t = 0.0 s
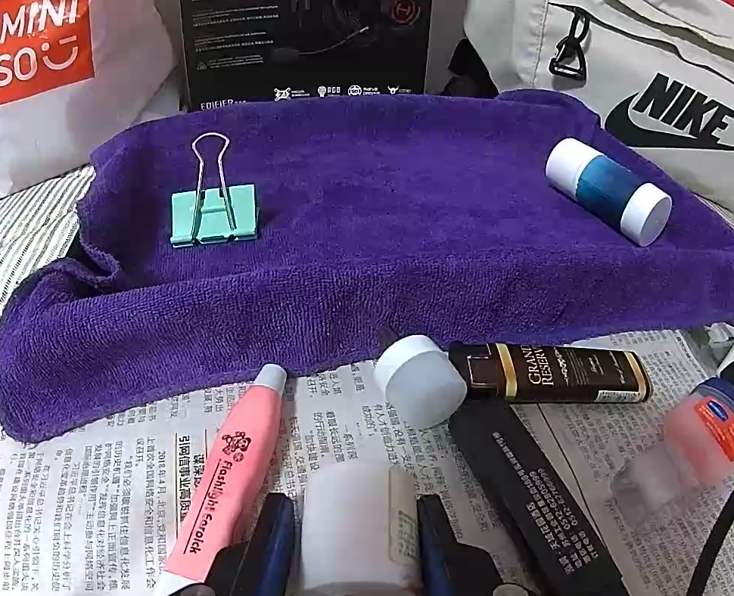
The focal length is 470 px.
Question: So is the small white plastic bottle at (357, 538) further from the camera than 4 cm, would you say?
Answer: Yes.

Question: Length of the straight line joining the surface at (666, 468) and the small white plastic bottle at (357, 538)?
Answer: 11.6 cm.

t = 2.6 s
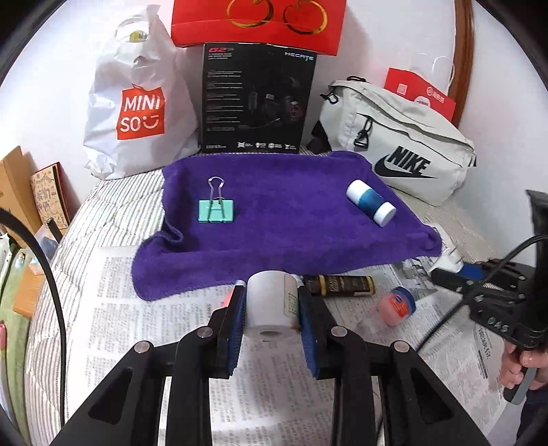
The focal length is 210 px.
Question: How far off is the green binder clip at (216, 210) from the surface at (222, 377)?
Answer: 20.7 cm.

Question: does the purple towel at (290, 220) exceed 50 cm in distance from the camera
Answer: No.

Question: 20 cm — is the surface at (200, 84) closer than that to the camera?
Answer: No.

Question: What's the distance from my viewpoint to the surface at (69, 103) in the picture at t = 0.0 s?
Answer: 26.9 cm.

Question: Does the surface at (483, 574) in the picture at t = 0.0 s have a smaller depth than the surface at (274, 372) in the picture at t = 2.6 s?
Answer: Yes.

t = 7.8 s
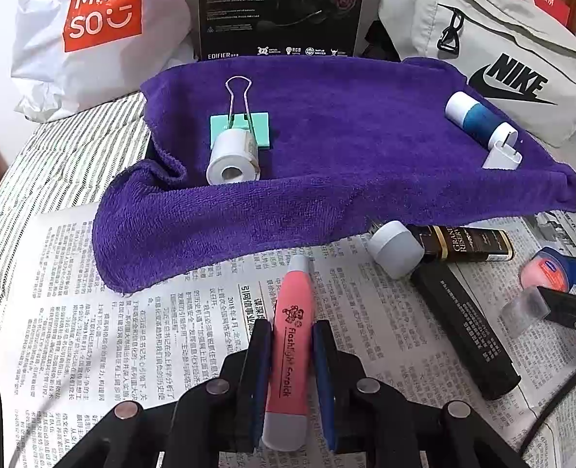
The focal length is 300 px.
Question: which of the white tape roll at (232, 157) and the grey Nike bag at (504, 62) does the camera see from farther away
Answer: The grey Nike bag.

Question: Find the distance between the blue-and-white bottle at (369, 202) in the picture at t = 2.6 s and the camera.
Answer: 27.6 cm.

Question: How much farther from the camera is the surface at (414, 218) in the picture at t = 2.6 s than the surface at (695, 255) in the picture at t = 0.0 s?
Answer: 8.3 cm.

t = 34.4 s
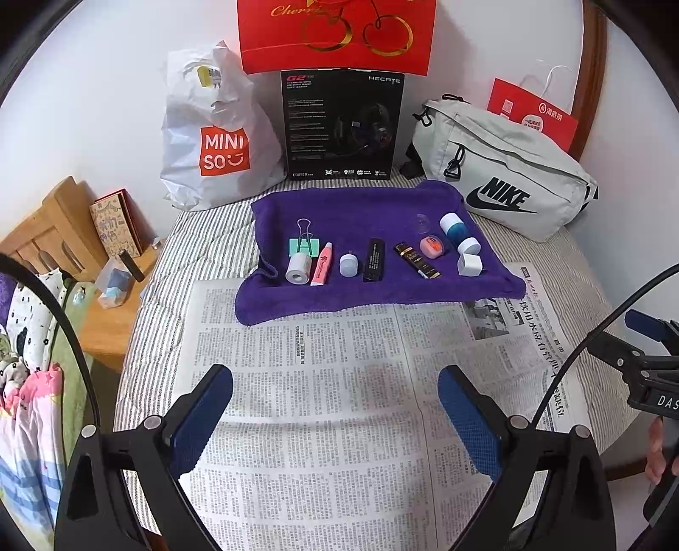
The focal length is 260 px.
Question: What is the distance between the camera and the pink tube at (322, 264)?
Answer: 34.0 cm.

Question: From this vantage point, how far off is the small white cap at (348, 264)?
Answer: 33.2 cm.

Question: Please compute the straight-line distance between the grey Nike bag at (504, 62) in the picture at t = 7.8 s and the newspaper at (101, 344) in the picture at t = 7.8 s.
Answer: 48.5 cm.

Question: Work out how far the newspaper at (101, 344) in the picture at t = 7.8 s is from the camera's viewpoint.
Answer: 11.3 cm.

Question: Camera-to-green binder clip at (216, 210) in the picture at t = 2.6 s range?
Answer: 24.7 cm.

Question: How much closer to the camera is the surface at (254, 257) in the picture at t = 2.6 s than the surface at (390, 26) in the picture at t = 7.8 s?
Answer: 16.7 cm.

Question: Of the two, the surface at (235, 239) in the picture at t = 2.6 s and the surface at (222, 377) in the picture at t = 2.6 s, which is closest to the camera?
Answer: The surface at (222, 377) in the picture at t = 2.6 s.

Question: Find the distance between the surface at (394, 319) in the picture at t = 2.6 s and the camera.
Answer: 16.9 cm.

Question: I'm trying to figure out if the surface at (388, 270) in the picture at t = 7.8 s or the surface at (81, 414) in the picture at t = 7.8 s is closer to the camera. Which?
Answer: The surface at (81, 414) in the picture at t = 7.8 s.

